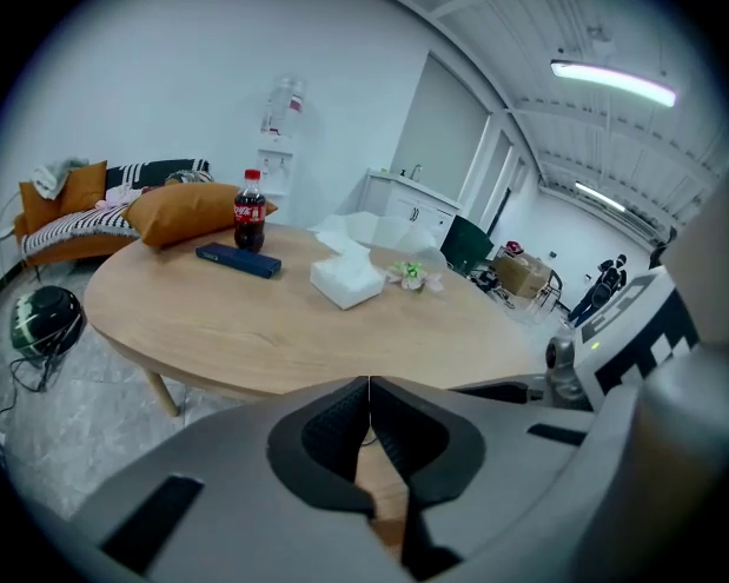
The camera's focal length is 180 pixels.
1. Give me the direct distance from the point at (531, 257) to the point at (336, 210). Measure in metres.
3.13 m
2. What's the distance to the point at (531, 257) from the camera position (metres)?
2.27 m
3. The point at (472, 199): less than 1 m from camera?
no
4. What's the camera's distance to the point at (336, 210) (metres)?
1.66 m
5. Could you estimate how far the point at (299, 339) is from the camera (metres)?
0.20 m
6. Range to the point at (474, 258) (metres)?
2.14 m
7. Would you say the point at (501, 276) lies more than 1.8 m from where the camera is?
yes
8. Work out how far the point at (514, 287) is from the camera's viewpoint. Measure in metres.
2.24 m
